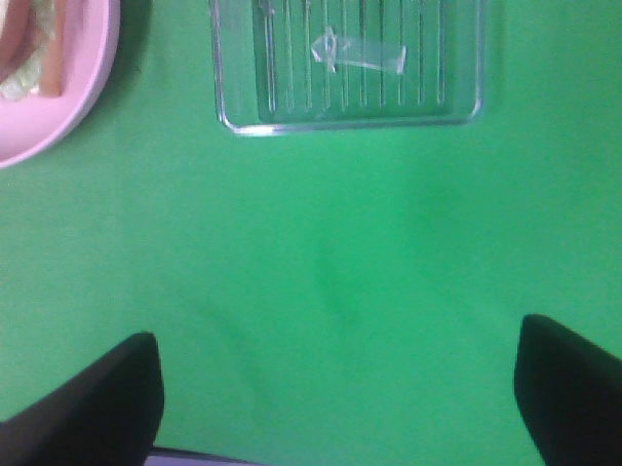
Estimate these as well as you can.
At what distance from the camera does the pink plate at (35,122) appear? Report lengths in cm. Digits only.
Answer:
32.3
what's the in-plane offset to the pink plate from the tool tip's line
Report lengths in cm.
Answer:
17.8 left, then 1.8 up
